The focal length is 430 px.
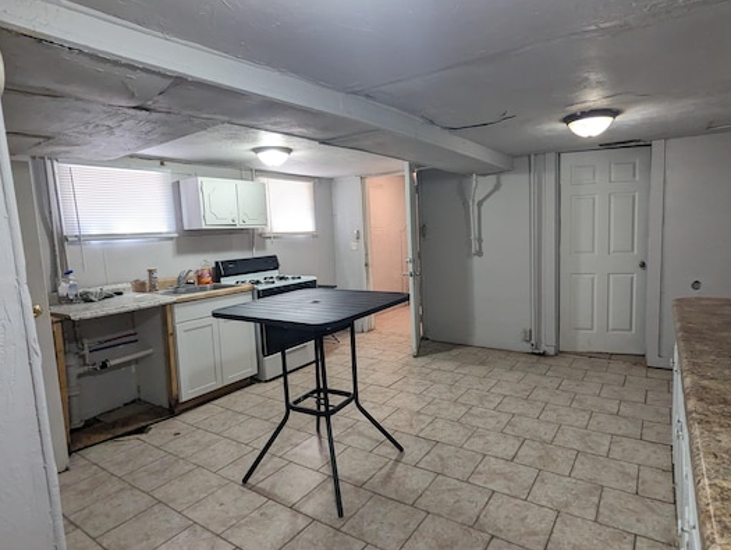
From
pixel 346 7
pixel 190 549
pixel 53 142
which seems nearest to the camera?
pixel 346 7

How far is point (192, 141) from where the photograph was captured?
3.16 meters

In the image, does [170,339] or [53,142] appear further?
[170,339]

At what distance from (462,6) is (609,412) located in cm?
286

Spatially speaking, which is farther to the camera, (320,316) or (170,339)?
(170,339)

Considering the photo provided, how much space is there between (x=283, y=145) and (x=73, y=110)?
1644 millimetres

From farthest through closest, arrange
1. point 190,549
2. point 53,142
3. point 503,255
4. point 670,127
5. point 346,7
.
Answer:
point 503,255
point 670,127
point 53,142
point 190,549
point 346,7

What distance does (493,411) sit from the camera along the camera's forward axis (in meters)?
3.10

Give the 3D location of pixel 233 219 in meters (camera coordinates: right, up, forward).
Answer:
(-1.25, 0.53, 4.13)

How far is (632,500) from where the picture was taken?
6.74 feet

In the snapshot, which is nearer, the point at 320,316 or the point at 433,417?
the point at 320,316

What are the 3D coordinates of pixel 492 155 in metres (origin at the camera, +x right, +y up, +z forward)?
(1.14, 1.07, 3.79)

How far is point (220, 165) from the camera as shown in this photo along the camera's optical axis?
432cm

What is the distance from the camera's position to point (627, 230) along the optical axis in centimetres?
397

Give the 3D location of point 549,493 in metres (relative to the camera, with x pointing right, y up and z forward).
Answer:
(0.94, -1.12, 2.16)

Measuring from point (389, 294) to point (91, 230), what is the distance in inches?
94.8

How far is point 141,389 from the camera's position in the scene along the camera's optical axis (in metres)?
3.65

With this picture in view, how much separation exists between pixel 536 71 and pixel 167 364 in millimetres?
3139

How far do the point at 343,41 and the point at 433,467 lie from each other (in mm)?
2194

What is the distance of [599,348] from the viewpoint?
4.22 m

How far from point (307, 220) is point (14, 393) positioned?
4483 millimetres

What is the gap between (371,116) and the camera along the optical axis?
2249 mm

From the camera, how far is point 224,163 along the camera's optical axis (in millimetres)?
4263
